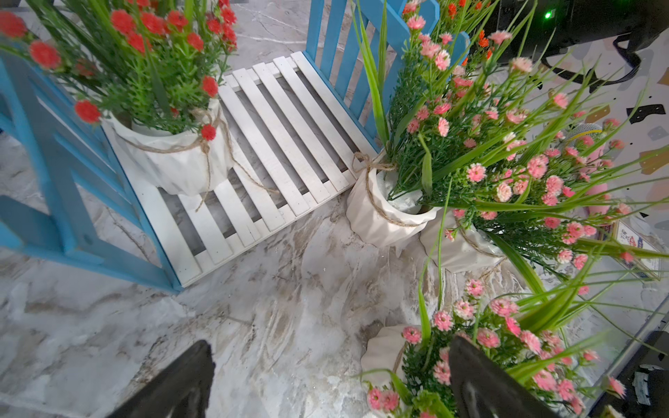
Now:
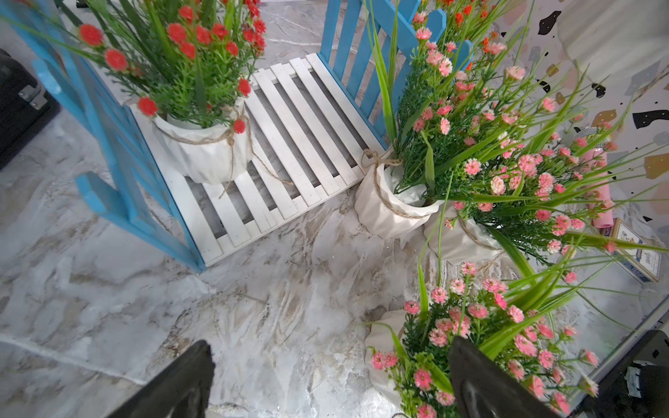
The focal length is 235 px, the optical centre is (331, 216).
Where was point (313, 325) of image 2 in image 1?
[303, 346]
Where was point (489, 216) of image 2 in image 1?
[491, 222]
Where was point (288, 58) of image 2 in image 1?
[271, 57]
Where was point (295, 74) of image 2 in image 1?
[279, 74]
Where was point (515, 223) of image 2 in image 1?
[519, 229]
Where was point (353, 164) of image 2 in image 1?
[344, 168]
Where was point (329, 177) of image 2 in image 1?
[317, 184]
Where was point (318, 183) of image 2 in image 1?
[306, 190]
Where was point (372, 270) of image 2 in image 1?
[366, 282]
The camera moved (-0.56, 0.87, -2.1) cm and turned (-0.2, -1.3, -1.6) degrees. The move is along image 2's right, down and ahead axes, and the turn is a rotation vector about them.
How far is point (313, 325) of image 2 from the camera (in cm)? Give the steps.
Same point in image 1: (303, 346)
Lens distortion: small, but non-square pixels can throw off triangulation
Depth by eye ≈ 26.0 cm
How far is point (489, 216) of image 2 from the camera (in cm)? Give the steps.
Same point in image 1: (491, 222)
Lens distortion: small
Without the rotation = (491, 222) rotated by (0.2, 1.3, 1.6) degrees = (499, 226)
Shift in x = 499 − 489 = 10 px
Pixels from centre = 499 − 331 = 168 px
Depth = (focal length × move right − pixels from centre × move ahead) / shift = (235 × (-0.56) − 168 × (-2.1)) / 10 = (-131.6 − (-352.8)) / 10 = 221.2 / 10 = 22.1 cm
